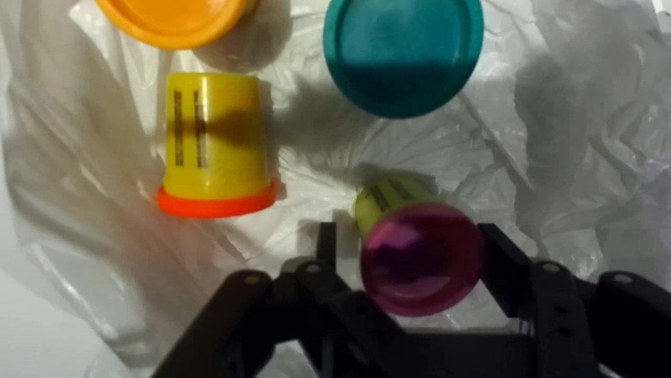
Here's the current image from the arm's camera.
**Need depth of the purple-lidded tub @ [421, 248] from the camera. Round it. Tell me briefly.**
The z-distance from the camera to the purple-lidded tub @ [421, 248] is 0.15 m.

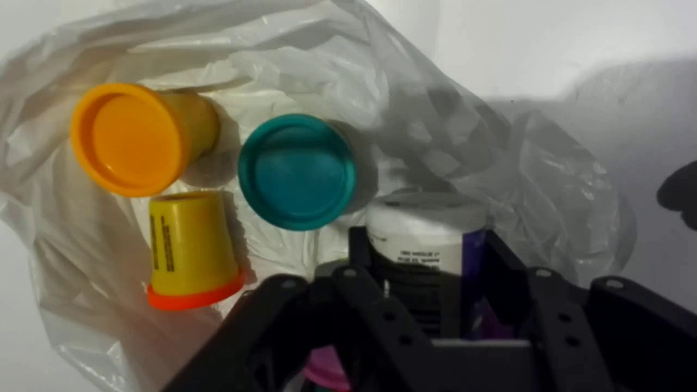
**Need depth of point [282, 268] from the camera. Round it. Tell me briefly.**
The z-distance from the camera to point [282, 268] is 0.24 m.

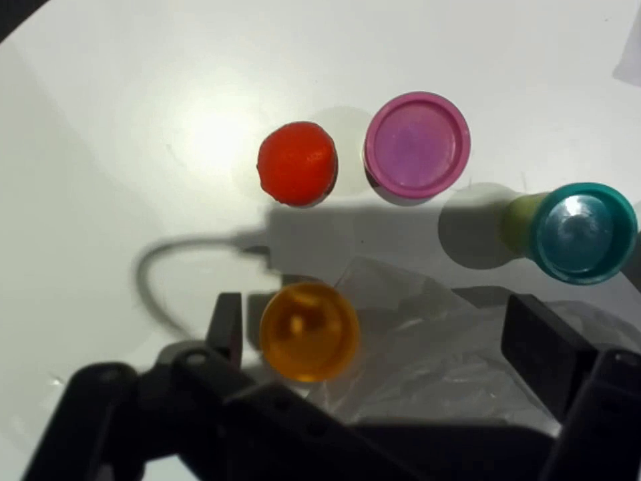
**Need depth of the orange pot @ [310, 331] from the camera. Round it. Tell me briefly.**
The z-distance from the camera to the orange pot @ [310, 331] is 0.25 m.

